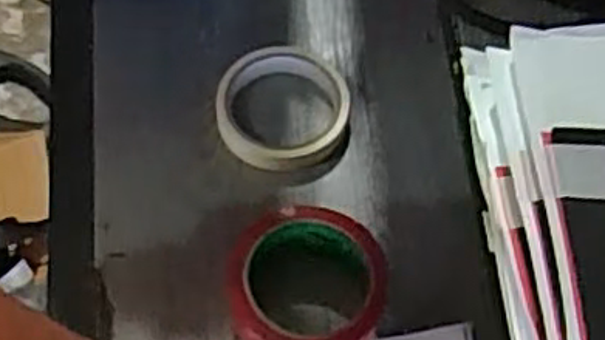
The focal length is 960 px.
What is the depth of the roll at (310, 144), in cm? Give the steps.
Edge pixels: (215, 108), (351, 108)
Actual size ≈ 9.8 cm
Apparent size = 351 − 215 = 136 px
Depth = focal length × actual size ÷ apparent size = 960 × 9.8 ÷ 136 = 69.2 cm
